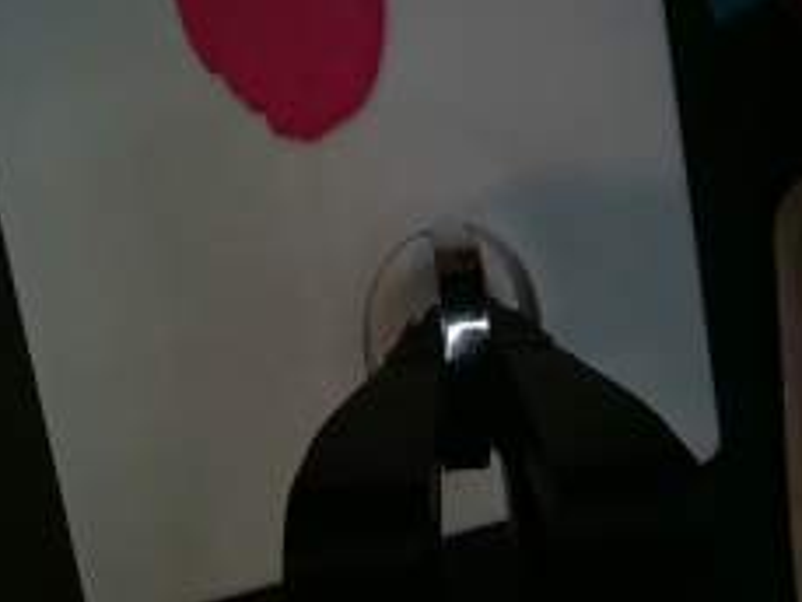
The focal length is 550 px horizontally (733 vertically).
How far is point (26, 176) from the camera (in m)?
0.204
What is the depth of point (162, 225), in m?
0.208
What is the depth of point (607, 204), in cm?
21.0
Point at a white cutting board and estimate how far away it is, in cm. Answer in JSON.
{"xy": [194, 281], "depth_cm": 21.0}
